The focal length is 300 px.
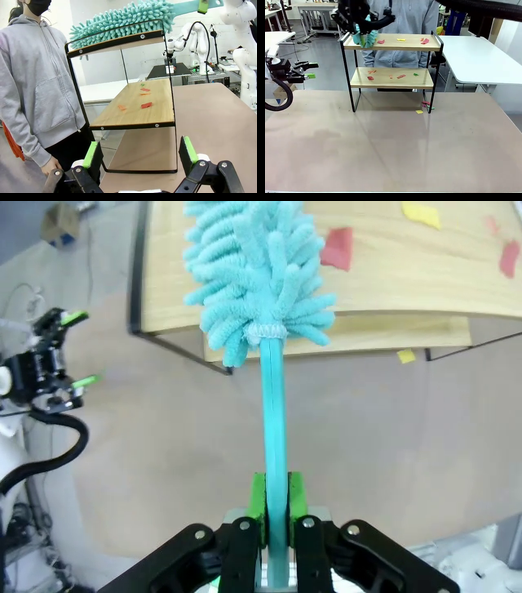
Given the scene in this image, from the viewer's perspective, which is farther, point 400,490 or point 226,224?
point 400,490

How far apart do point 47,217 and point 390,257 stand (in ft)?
7.108

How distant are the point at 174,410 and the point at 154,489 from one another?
172 mm

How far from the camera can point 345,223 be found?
19.5cm

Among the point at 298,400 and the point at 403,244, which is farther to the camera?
the point at 298,400

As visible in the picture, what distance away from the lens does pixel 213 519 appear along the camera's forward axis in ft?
1.826

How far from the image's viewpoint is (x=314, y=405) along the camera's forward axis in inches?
21.16

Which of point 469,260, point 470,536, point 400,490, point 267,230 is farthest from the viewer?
point 470,536

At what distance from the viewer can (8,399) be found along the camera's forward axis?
0.310m

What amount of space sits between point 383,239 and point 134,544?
2.296ft

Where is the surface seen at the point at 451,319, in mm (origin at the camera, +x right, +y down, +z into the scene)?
(284, -124, 359)

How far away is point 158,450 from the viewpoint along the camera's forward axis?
56.1cm

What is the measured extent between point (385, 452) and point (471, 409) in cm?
22.4

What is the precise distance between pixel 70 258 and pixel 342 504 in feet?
6.800

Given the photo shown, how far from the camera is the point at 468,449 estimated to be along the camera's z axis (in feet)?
1.684

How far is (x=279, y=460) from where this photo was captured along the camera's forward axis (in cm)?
11.9

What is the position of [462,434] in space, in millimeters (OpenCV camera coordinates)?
(425, 65, 514)

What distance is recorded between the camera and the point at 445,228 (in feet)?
0.618

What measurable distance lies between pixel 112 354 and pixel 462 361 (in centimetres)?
74.0

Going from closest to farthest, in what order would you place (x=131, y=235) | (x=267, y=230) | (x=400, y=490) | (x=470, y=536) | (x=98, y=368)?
(x=267, y=230)
(x=400, y=490)
(x=98, y=368)
(x=470, y=536)
(x=131, y=235)

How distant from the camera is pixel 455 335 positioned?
358 mm

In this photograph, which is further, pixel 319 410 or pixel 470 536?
pixel 470 536

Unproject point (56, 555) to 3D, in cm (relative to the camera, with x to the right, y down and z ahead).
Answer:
(-145.0, 108.0, 153.5)
